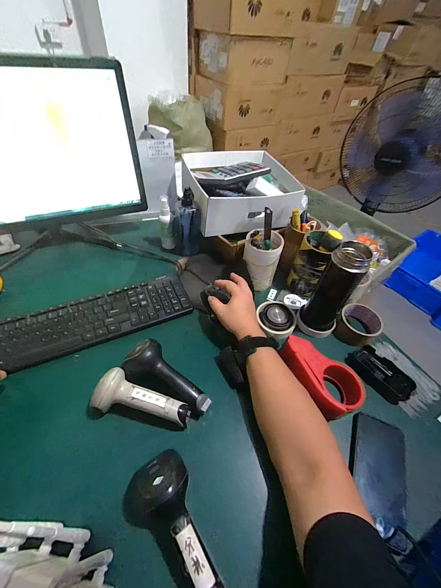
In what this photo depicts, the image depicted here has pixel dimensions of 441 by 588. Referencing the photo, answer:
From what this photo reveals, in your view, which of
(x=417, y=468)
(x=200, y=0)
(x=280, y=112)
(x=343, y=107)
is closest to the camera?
(x=417, y=468)

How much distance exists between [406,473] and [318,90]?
2257mm

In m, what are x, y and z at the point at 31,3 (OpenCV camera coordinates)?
(-1.047, -1.610, 1.363)

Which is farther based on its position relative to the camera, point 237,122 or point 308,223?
point 237,122

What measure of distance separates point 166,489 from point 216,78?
196.8 centimetres

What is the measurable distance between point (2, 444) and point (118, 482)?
190 millimetres

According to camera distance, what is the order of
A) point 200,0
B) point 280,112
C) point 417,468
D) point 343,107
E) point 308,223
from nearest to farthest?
1. point 417,468
2. point 308,223
3. point 200,0
4. point 280,112
5. point 343,107

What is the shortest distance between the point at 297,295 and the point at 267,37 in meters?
1.660

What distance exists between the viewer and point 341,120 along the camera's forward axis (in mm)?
2064

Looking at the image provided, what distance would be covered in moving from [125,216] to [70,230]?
0.525 ft

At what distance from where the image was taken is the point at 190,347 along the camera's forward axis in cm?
50.0

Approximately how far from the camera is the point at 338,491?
0.923 ft

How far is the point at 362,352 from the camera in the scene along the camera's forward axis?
49.3cm

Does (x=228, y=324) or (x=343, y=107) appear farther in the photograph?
(x=343, y=107)

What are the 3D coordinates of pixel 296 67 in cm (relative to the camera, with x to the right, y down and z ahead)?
(48.6, -145.7, 157.9)

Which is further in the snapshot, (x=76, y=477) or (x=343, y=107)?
(x=343, y=107)

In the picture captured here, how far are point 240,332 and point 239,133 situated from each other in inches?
65.12

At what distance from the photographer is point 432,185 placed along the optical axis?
82.4cm

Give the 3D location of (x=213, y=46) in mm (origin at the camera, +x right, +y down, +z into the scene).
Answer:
(-42, -1440, 1432)

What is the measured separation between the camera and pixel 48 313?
19.89 inches

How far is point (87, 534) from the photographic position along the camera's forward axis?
1.000 ft

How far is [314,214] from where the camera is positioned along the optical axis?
109.2 centimetres

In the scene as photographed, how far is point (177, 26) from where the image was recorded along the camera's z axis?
4.750 feet
